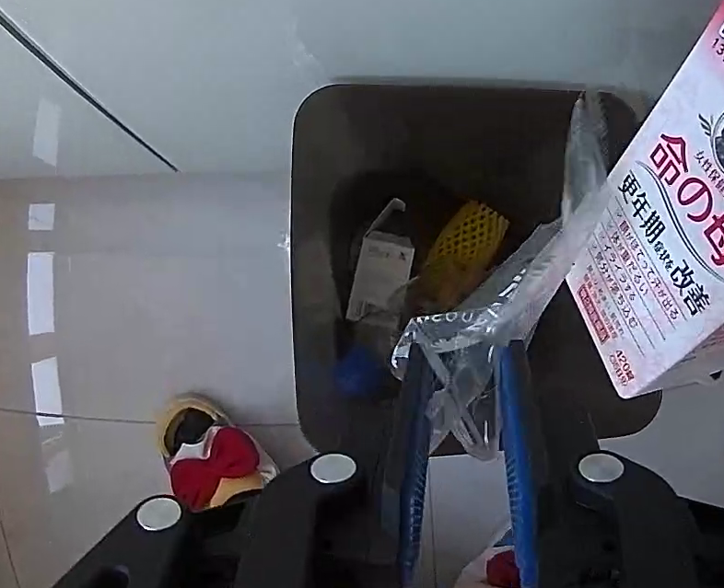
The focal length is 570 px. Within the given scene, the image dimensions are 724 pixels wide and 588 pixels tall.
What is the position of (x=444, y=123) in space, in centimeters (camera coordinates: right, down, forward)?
(4.8, -10.2, 32.7)

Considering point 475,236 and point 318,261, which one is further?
point 475,236

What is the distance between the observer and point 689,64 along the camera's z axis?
4.26 inches

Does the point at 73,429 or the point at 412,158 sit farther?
the point at 73,429

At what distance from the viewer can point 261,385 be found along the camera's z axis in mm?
628

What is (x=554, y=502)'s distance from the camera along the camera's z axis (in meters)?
0.073

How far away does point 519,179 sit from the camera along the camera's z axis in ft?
1.362

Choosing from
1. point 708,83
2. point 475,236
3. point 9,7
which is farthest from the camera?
point 475,236

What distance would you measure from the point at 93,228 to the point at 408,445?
0.623 metres

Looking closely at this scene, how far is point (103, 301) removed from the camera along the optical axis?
0.616m

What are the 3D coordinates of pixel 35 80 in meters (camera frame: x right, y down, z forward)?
(-0.196, -0.113, 0.274)

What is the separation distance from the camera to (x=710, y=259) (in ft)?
0.373

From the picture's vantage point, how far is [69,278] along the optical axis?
0.613 meters

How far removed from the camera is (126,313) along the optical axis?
618 mm

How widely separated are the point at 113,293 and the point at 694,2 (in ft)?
2.036

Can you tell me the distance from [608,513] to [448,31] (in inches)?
8.53

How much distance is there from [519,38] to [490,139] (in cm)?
11.7

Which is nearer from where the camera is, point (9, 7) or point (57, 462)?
point (9, 7)

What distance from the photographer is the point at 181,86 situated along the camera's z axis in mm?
301

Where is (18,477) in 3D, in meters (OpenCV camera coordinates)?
(-0.456, 0.249, 0.617)

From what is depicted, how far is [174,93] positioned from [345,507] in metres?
0.298

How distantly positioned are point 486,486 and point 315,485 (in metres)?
0.632

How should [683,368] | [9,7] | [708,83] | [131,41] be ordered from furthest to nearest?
[131,41]
[9,7]
[683,368]
[708,83]
